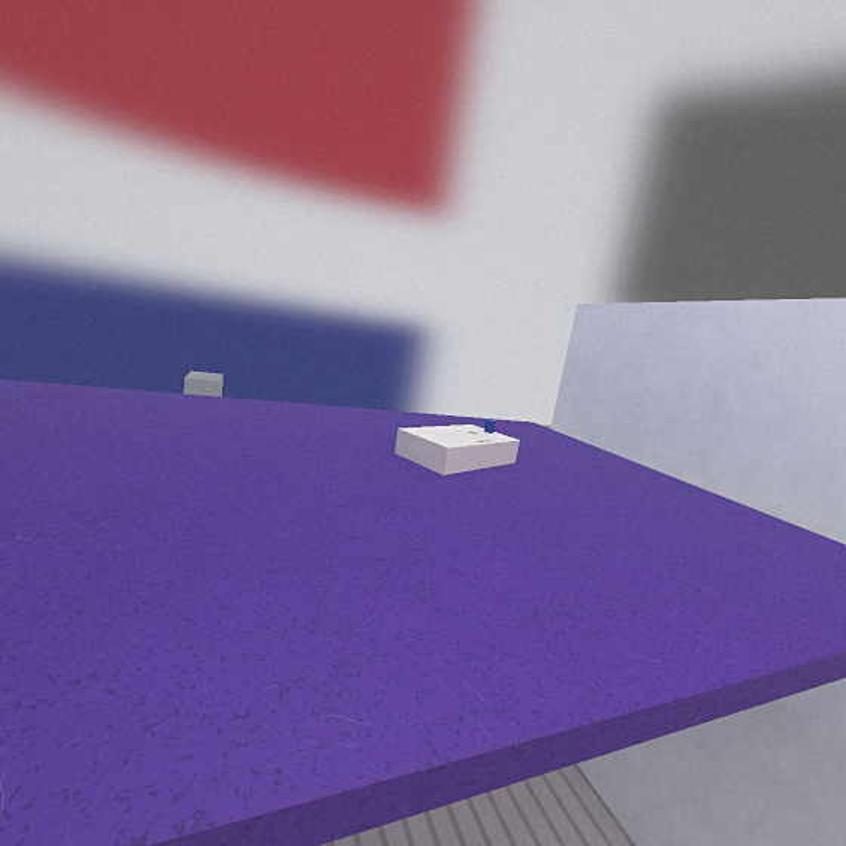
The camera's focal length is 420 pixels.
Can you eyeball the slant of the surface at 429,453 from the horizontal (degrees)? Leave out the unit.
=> 90
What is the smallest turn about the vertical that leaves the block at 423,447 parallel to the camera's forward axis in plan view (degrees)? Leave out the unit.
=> 44
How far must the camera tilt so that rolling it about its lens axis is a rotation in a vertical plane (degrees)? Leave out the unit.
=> 11
